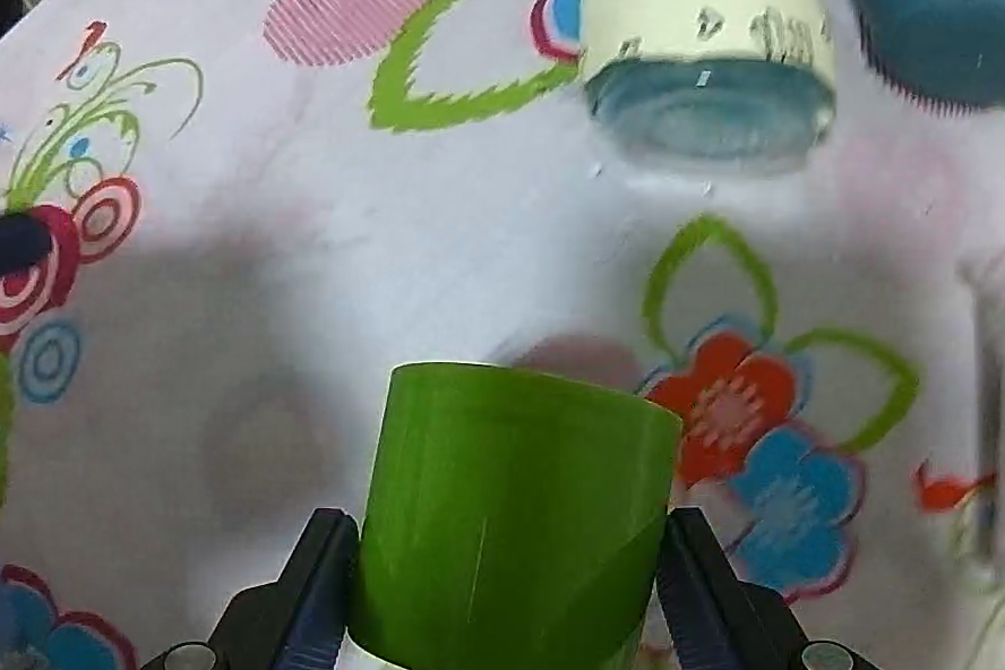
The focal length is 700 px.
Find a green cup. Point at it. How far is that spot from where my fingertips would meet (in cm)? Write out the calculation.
Where the fingertips would meet: pixel (512, 541), depth ≈ 12.9 cm
Green cup: pixel (521, 491), depth ≈ 9.7 cm
Forward = object depth - fingertip depth = 9.7 - 12.9 = -3.2 cm
Right of the fingertips ≈ 0.1 cm
Down from the fingertips ≈ -1.6 cm
Total distance = √(forward² + right² + down²) = √((-3.2)² + 0.1² + (-1.6)²) = 3.6 cm
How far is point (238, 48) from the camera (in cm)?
21.2
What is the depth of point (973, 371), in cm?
15.7
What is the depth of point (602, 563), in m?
0.098
